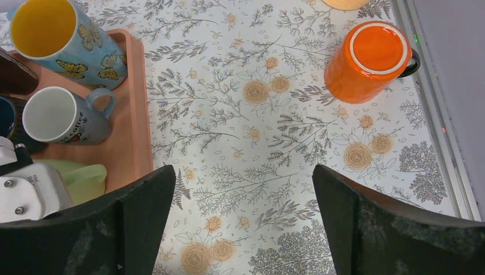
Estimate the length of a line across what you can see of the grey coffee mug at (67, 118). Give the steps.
Actual span: about 6.4 cm
Edges: (67, 143), (69, 91)
Span in pixels = sqrt((69 - 67)^2 + (143 - 91)^2) = 52 px
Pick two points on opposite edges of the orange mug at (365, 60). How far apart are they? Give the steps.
Actual span: about 8.4 cm
Edges: (349, 33), (383, 88)
Span in pixels = sqrt((383 - 349)^2 + (88 - 33)^2) = 65 px
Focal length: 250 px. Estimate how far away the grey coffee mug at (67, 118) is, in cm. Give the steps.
Depth = focal length * actual span / span in pixels = 250 * 6.4 / 52 = 30.8 cm
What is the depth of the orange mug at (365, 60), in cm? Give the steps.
Depth = focal length * actual span / span in pixels = 250 * 8.4 / 65 = 32.3 cm
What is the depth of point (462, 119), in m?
0.385
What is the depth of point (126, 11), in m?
0.434
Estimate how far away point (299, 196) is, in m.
0.361
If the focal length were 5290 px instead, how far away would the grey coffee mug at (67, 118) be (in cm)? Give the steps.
Depth = focal length * actual span / span in pixels = 5290 * 6.4 / 52 = 651.1 cm
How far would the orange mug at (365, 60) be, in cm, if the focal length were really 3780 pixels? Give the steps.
Depth = focal length * actual span / span in pixels = 3780 * 8.4 / 65 = 488.5 cm
